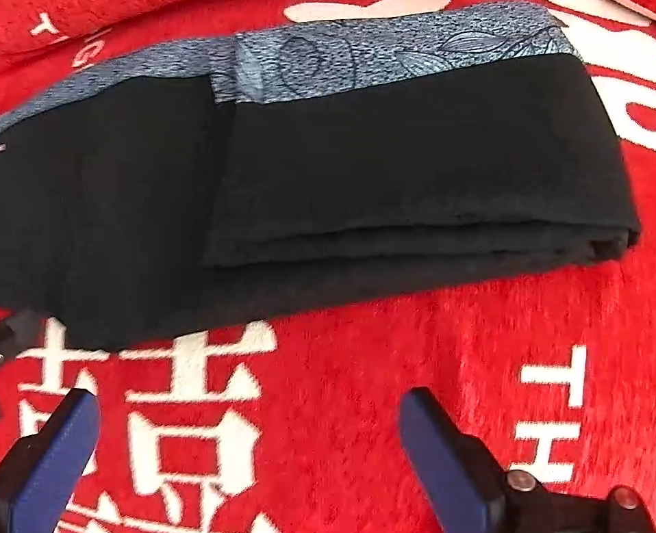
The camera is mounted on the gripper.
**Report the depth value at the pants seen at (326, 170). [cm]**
~19.3 centimeters.

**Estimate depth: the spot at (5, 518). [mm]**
~51 millimeters.

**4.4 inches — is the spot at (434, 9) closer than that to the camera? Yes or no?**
No.

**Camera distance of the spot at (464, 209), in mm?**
~173 millimeters.

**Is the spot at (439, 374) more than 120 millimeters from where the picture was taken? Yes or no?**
Yes.

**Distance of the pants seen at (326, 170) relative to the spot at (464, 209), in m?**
~0.065 meters.

